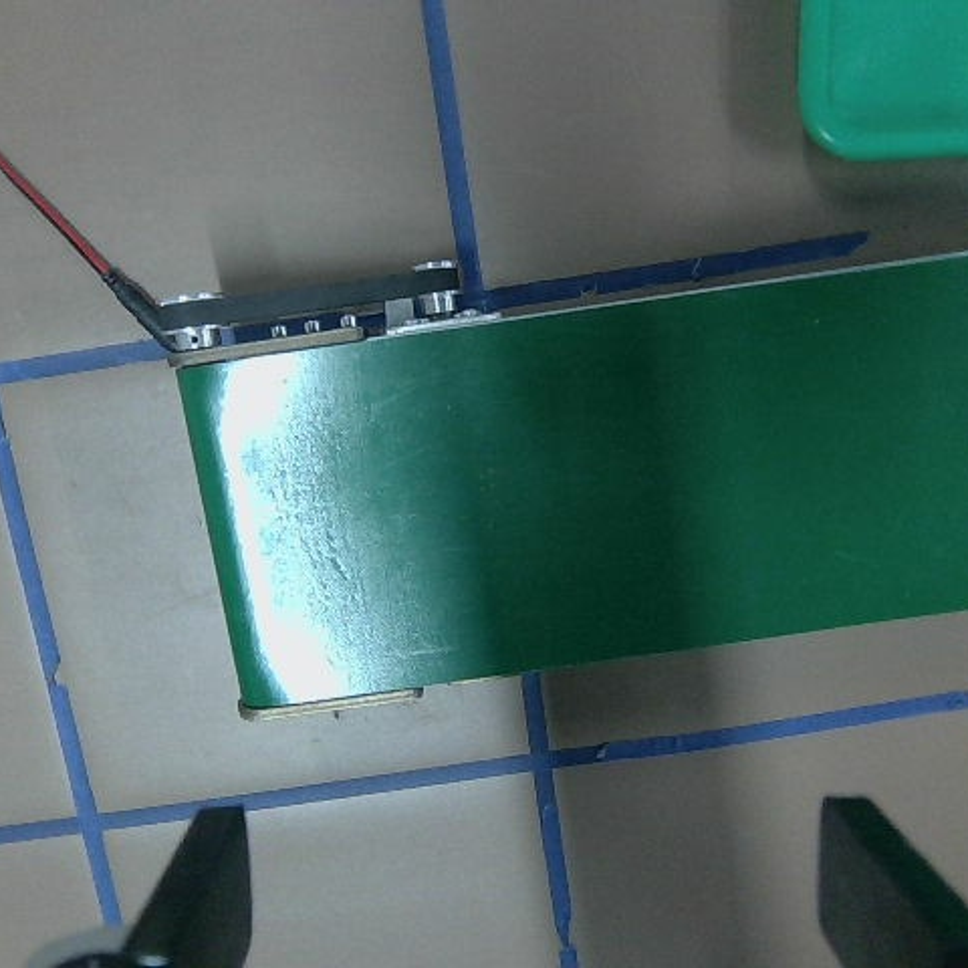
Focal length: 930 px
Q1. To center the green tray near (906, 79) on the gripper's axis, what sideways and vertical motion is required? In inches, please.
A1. The in-plane displacement from the gripper axis to the green tray near (906, 79) amounts to 7.5 in to the right and 8.3 in up.

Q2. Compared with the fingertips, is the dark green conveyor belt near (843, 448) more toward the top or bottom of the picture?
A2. The dark green conveyor belt near (843, 448) is nearer the top of the picture than the fingertips.

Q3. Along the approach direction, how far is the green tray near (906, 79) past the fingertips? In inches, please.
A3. 11.4 in ahead.

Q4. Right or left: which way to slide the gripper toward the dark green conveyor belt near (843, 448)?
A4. right

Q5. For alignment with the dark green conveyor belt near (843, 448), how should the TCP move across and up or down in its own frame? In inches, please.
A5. Move 5.8 in to the right and 1.9 in up.

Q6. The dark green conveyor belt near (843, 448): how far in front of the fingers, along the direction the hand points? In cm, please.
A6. The dark green conveyor belt near (843, 448): 23.3 cm.

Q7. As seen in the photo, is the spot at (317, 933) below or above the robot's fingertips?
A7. In the photo, the spot at (317, 933) is below the robot's fingertips.

